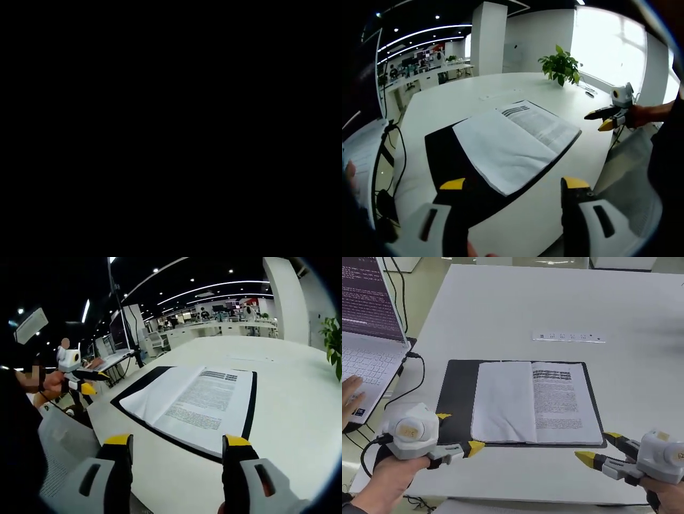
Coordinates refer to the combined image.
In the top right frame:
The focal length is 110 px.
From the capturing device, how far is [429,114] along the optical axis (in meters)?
0.406

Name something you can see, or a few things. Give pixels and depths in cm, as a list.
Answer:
- folder (443,154): 25.5 cm

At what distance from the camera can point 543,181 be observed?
228 millimetres

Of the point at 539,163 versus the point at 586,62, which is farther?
the point at 586,62

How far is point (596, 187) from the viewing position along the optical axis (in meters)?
0.205

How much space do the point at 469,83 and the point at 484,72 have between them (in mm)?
2176

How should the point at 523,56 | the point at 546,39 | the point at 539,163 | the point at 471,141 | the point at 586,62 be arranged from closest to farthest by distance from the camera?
the point at 539,163 → the point at 471,141 → the point at 586,62 → the point at 546,39 → the point at 523,56

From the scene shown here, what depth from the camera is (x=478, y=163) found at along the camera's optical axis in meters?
0.252

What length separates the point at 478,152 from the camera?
27.8 centimetres

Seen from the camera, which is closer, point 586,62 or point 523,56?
point 586,62

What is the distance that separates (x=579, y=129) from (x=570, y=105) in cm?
26.6

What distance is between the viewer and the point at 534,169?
24.7cm

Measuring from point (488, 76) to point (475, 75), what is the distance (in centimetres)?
207.4

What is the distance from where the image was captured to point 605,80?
1.625 meters

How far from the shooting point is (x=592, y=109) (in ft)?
1.943

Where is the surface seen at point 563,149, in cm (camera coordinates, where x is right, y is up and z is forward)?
(13.8, -5.9, 29.6)

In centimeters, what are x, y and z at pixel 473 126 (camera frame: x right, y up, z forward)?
(-13.9, 0.9, 36.1)

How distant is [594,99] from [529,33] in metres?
2.834
